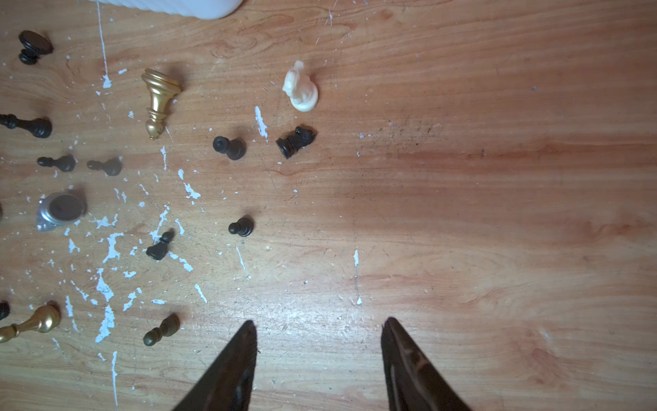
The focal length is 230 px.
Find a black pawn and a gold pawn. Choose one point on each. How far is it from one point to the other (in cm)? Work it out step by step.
Black pawn: pixel (243, 227), depth: about 20.0 cm
Gold pawn: pixel (163, 87), depth: about 20.2 cm
Offset across the image: about 13.4 cm
Depth offset = 20.2 - 20.0 = 0.2 cm
Distance = sqrt(offset across the image^2 + depth offset^2) = sqrt(13.4^2 + 0.2^2) = 13.4 cm
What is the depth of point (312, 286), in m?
0.201
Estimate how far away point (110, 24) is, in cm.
23.8
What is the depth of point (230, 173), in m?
0.214
